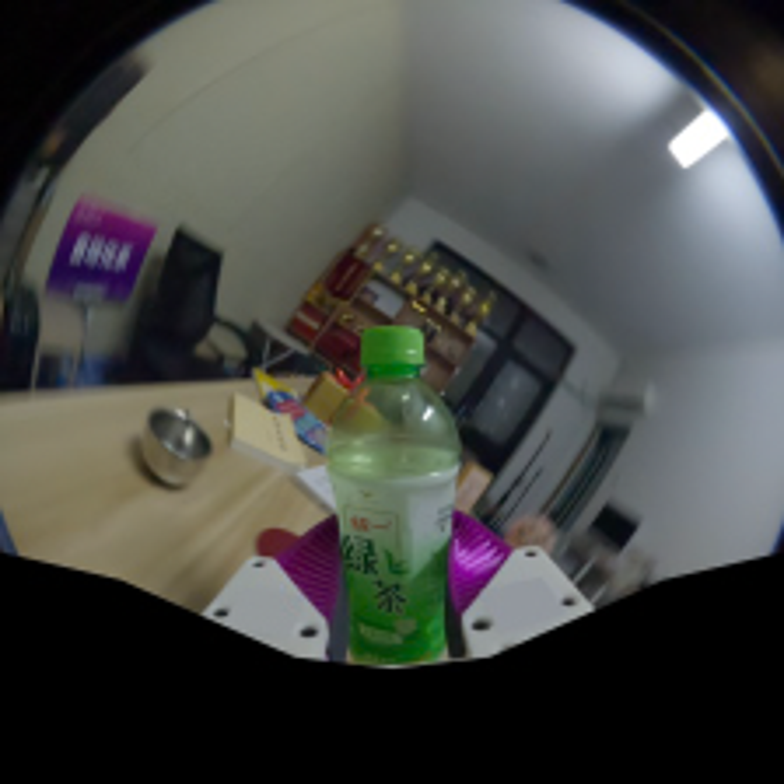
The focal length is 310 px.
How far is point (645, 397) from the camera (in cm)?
236.8
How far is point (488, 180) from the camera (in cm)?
231.4
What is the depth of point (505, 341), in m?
3.526
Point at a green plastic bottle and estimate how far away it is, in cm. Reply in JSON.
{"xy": [390, 491], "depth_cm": 9.2}
